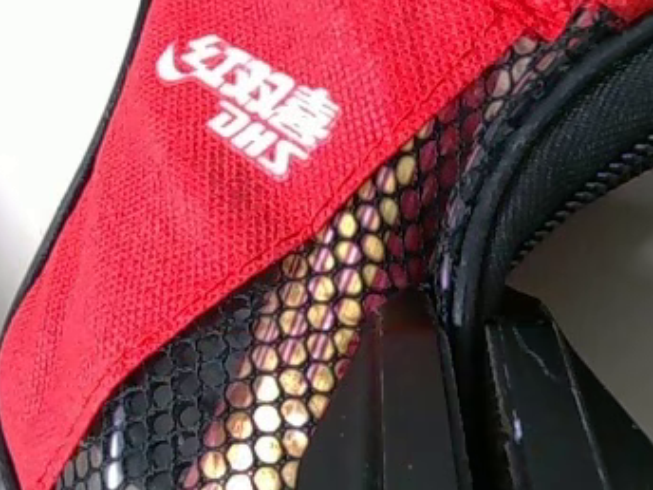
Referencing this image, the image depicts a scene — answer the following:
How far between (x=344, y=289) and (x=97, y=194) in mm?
68

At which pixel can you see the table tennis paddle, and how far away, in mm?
(261, 409), 102 mm

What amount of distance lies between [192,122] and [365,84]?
4.3 centimetres

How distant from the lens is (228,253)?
0.115 metres

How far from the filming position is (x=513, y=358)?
0.240 ft

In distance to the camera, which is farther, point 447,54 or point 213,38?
point 213,38

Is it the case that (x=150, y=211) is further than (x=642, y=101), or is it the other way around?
(x=150, y=211)

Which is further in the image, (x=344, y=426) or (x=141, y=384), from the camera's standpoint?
(x=141, y=384)

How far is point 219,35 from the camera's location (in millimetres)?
139

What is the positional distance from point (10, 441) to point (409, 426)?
98 mm

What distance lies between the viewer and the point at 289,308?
0.106 metres

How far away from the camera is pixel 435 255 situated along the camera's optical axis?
8.8 cm

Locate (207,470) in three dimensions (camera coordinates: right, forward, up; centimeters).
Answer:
(-1.6, 10.6, -3.1)

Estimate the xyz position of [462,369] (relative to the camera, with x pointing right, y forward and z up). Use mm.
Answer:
(14, 79, -13)

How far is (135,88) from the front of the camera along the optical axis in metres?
0.148

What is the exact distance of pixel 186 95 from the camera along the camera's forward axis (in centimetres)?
14.0

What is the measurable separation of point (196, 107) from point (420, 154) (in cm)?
5.5

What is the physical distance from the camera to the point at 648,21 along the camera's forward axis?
0.245 feet
